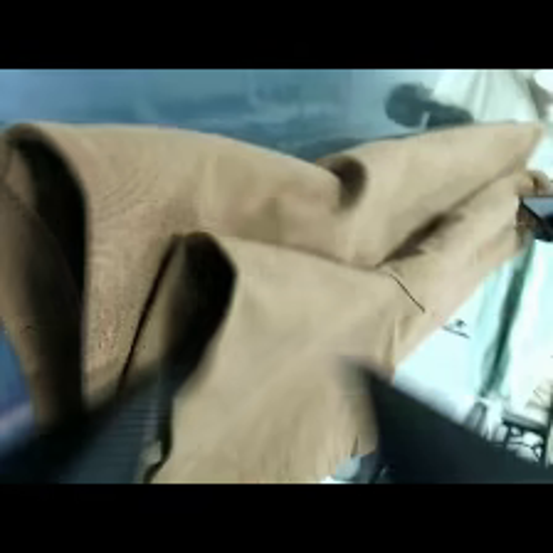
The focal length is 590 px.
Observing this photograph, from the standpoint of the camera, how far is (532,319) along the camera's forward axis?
88.0 cm

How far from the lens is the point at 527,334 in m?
0.879

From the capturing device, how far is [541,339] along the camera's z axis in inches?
35.35

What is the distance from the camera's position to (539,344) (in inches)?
35.31

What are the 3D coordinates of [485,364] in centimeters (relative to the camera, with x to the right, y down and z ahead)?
(31.6, 10.9, 82.6)

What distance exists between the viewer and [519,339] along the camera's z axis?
874mm

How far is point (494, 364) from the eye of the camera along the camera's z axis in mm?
868

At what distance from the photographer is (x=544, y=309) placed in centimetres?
89.0

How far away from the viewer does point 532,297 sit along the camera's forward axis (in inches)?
34.29

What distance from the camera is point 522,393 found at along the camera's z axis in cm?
89.8

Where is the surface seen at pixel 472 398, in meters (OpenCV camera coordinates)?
(0.293, 0.154, 0.808)
